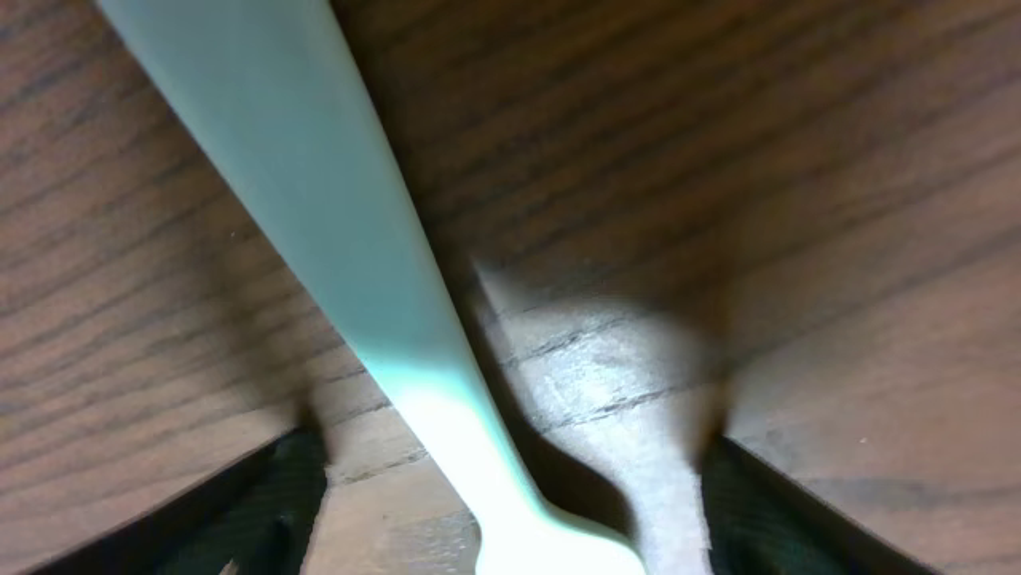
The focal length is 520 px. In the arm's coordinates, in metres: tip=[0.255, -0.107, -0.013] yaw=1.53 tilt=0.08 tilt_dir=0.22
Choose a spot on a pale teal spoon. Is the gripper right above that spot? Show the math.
Pale teal spoon: pixel (246, 58)
Going straight down, the gripper lands at: (504, 475)
Offset right in the picture ≈ -0.027 m
Offset up in the picture ≈ 0.071 m
Picture right, in the arm's axes = (cos(yaw), sin(yaw)) = (cos(1.53), sin(1.53)) = (0.041, 0.999)
Picture up, in the arm's axes = (-sin(yaw), cos(yaw)) = (-0.999, 0.041)
Move = offset right × picture right + offset up × picture up = -0.027 × (0.041, 0.999) + 0.071 × (-0.999, 0.041) = (-0.072, -0.024) m
Target = tip + move = (0.255, -0.107) + (-0.072, -0.024) = (0.183, -0.131) m
Distance to move = √((-0.072)² + (-0.024)²) = 0.076 m
Lined up (within 0.02 m)? 0.076 ≥ 0.02, so no
